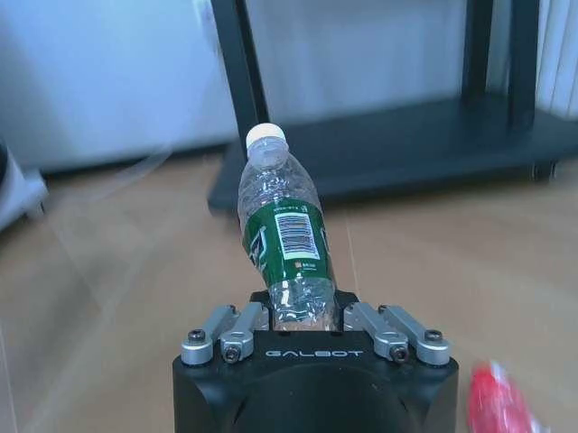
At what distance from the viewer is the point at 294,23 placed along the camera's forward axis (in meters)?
0.89

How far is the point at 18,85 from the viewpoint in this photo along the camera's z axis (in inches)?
39.34

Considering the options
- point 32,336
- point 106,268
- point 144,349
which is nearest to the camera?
point 144,349

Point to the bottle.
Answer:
(287, 238)

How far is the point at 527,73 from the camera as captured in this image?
634mm

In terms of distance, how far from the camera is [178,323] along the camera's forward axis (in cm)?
48.5

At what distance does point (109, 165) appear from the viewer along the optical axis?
43.38 inches

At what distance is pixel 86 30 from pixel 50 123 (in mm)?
306

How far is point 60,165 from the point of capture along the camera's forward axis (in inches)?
43.89

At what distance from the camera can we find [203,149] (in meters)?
1.06

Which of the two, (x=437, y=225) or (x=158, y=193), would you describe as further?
(x=158, y=193)

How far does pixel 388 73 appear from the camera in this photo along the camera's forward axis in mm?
933

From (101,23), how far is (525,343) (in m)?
1.11

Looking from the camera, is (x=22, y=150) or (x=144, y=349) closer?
(x=144, y=349)

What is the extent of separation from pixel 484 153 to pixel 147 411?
24.05 inches

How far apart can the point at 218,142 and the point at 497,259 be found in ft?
2.63

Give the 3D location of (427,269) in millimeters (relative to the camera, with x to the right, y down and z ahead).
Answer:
(200, 69, 493)

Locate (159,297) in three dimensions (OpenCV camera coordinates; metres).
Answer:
(-0.192, 0.119, 0.542)
